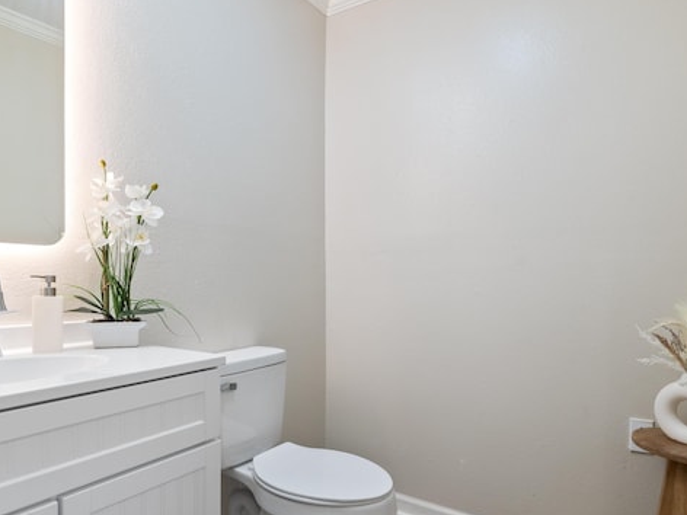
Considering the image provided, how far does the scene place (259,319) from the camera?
72.5 inches

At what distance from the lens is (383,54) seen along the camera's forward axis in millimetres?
2131

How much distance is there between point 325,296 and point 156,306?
0.96 meters

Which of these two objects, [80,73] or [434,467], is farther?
[434,467]

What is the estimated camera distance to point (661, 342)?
1397mm

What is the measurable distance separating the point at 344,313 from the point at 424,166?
2.56 ft

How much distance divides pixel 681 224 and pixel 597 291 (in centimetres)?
34

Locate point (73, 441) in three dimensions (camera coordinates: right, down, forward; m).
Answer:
(-0.48, 0.33, 0.79)

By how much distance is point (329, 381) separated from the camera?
224 centimetres

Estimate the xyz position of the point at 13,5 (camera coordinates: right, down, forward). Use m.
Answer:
(-0.87, -0.66, 1.20)

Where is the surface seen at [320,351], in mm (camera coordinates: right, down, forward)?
(-112, 461, 2213)

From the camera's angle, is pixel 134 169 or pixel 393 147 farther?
pixel 393 147

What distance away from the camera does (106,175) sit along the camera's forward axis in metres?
1.32

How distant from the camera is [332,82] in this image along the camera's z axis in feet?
7.48

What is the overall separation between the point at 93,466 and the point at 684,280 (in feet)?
5.84

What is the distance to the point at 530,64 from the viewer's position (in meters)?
1.80

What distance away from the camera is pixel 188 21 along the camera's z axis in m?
1.60

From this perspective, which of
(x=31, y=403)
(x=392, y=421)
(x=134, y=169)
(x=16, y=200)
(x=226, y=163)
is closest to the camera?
(x=31, y=403)

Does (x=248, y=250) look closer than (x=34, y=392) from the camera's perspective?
No

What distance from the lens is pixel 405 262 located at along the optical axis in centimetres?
204

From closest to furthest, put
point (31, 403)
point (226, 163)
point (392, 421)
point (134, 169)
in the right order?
point (31, 403), point (134, 169), point (226, 163), point (392, 421)

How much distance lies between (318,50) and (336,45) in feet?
0.33

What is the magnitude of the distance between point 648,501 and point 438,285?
1.04 meters
